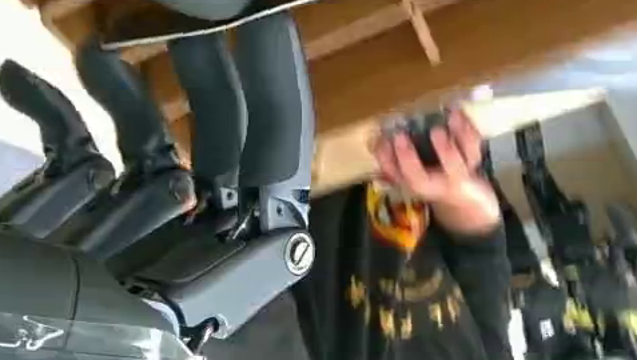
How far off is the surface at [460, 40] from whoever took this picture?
The distance from the camera to the surface at [460, 40] is 18.6 cm.
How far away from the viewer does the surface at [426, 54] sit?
The z-distance from the camera to the surface at [426, 54] is 18.4 cm.
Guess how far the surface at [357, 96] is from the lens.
The distance from the camera to the surface at [357, 96] is 19.6 cm.
